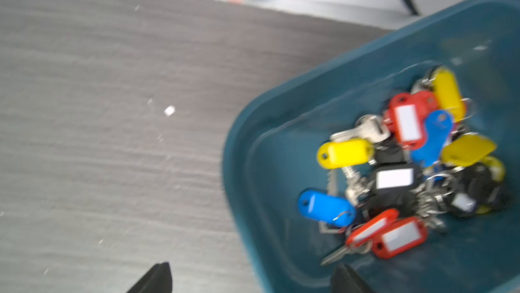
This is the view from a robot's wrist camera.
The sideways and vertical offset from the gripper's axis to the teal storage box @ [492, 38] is 192 mm right and 85 mm up.
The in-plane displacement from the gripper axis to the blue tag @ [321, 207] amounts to 55 mm right and 42 mm down.
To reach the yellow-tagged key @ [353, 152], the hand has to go right.
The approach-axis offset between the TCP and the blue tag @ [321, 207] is 90 mm.
